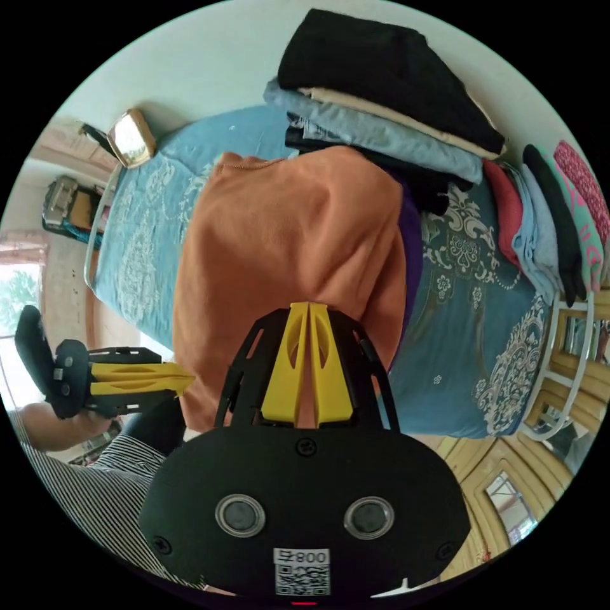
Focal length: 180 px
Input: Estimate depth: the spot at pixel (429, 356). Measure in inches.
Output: Around 19.7 inches.
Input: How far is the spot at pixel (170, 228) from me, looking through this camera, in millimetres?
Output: Around 719 millimetres.
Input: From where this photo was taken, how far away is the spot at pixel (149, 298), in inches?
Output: Around 30.2 inches.
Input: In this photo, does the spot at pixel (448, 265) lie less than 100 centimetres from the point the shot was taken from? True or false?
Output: True.
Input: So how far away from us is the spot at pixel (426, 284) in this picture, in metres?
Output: Around 0.494 metres.
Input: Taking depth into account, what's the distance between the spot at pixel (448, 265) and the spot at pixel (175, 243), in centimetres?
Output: Around 116.4 centimetres.
